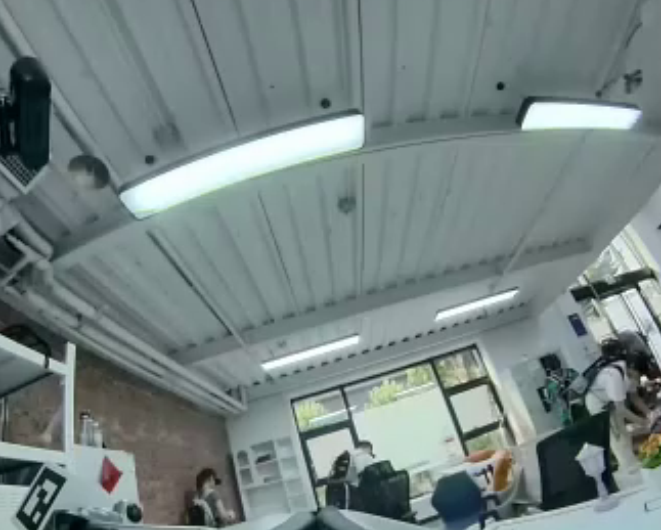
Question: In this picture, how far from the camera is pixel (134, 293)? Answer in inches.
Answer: 94.0 inches or so.

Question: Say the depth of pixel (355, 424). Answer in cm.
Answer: Maybe 406.3 centimetres.

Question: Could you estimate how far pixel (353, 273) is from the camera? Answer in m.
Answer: Roughly 3.129 metres from the viewpoint.

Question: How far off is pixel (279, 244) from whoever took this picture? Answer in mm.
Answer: 2551 millimetres.

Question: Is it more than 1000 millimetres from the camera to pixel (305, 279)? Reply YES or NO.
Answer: YES

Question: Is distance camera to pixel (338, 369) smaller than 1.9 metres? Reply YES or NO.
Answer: NO

